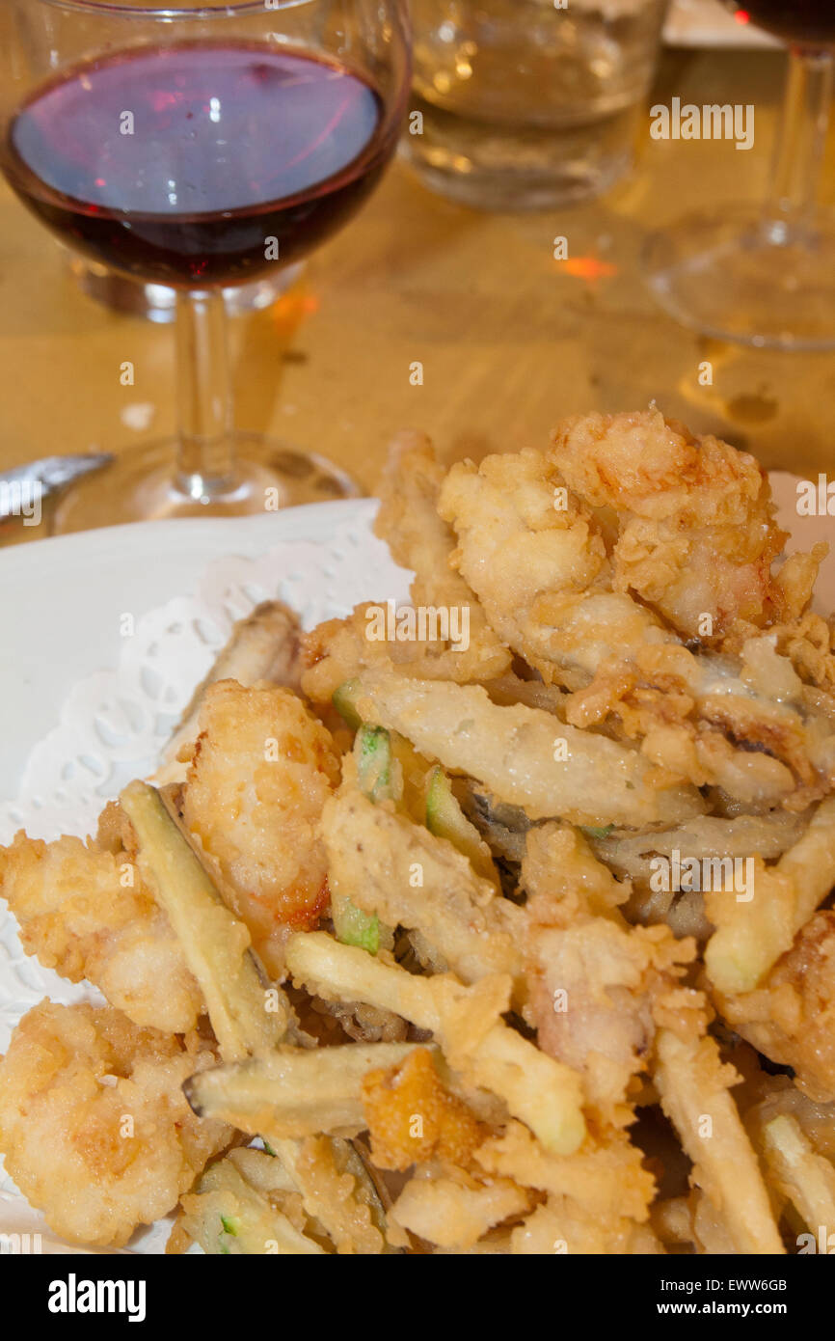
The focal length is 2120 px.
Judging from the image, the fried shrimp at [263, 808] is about 1.7in long.
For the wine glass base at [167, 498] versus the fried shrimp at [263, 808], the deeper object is the wine glass base.
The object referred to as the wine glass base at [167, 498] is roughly 2.8in long.
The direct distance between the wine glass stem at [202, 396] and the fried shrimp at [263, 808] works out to 7.7in.
